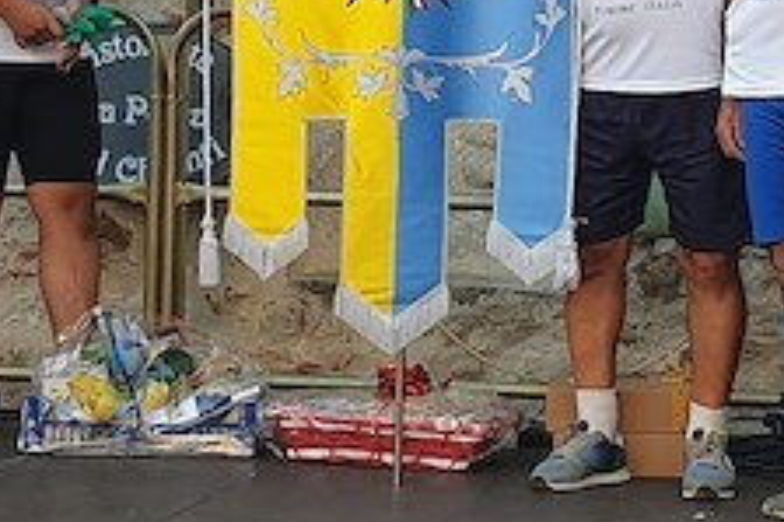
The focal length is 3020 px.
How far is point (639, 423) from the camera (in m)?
6.410
